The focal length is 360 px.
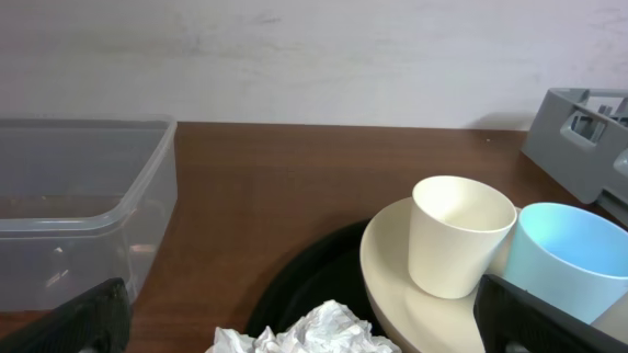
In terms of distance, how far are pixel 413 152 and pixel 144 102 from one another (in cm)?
44.1

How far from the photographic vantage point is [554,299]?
253 millimetres

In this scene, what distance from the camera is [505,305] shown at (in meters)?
0.08

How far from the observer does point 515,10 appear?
21.70 inches

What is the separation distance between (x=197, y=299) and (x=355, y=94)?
42.1 cm

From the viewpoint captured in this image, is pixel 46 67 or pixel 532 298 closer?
pixel 532 298

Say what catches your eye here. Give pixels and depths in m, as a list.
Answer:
- tissue [310,339]: 0.212 m

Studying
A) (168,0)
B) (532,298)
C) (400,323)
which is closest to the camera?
(532,298)

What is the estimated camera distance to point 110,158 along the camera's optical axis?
39.2cm

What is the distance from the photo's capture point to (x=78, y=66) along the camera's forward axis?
1.772 feet

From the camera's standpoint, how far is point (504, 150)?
579mm

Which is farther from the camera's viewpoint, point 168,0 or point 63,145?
point 168,0

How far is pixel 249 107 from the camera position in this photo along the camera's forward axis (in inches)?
23.35

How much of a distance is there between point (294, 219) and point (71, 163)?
26.0 centimetres

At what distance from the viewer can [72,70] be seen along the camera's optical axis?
0.54 meters

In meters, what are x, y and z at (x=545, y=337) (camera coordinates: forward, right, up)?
(0.071, 0.045, -0.031)

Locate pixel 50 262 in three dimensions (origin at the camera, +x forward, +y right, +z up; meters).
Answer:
(0.242, -0.183, -0.060)

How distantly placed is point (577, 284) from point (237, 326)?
0.24 meters
